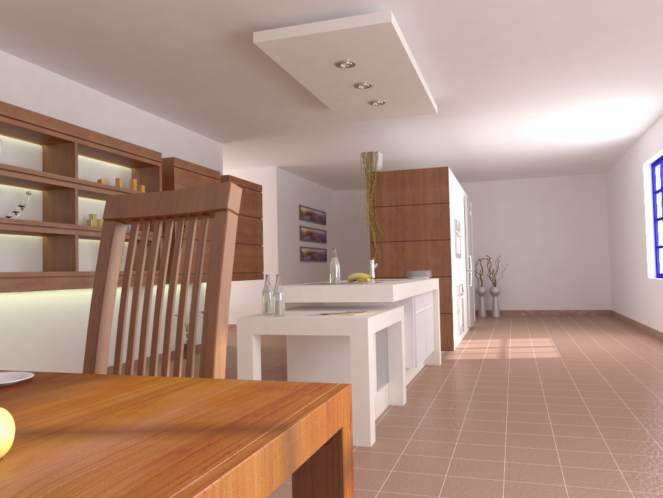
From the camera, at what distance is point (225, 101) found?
5.39m

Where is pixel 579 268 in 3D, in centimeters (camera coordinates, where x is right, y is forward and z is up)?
(441, 1019, -34)

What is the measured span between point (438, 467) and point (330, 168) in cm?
685

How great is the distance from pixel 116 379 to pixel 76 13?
339 cm

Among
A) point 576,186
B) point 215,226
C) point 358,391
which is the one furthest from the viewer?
point 576,186

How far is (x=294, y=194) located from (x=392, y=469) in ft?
23.7

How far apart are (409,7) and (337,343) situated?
2102mm

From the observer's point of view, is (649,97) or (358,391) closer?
(358,391)

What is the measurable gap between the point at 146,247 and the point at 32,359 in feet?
12.0

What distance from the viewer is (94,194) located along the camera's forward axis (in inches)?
179

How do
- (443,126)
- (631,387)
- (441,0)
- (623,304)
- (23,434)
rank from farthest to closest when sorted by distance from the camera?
(623,304) > (443,126) > (631,387) > (441,0) > (23,434)

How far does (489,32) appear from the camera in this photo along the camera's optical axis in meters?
3.95

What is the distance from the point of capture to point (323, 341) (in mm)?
3478

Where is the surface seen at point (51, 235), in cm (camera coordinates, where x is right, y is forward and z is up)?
(-202, 413, 10)

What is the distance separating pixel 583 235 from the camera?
10195 millimetres

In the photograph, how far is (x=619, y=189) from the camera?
348 inches

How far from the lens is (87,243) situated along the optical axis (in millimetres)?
4721

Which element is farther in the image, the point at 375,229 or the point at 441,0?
the point at 375,229

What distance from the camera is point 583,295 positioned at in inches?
400

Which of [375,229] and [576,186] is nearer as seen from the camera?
[375,229]

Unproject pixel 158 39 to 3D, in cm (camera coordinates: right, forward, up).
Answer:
(-118, 393, 143)

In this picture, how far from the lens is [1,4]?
3385 millimetres

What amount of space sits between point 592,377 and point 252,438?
4626mm
